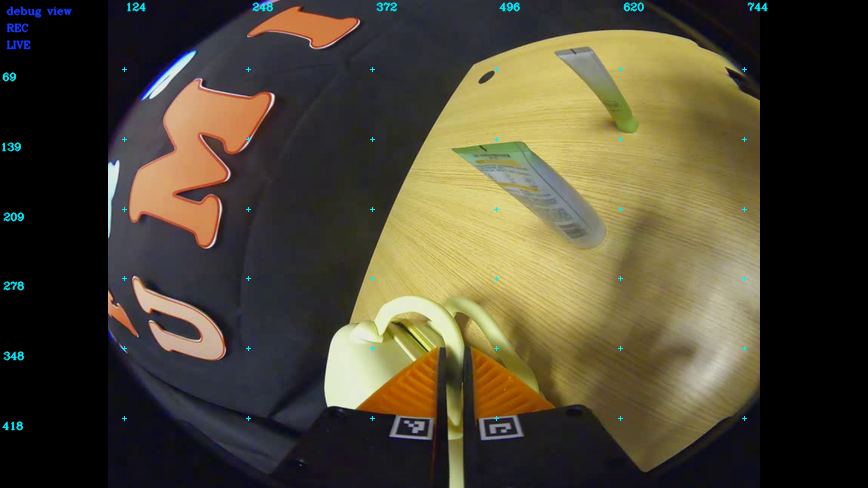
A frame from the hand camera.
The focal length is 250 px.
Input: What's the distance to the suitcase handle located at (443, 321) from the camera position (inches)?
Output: Around 5.8 inches.
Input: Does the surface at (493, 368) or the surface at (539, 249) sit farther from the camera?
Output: The surface at (539, 249).
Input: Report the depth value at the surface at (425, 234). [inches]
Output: Around 17.9 inches.
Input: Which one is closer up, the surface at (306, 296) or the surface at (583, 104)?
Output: The surface at (583, 104).
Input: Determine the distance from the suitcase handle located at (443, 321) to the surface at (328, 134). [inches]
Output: Around 20.6 inches.
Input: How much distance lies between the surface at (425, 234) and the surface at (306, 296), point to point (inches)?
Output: Around 15.4 inches.
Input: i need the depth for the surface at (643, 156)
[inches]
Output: Around 6.3 inches.
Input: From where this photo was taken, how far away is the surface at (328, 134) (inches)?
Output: Around 18.1 inches.
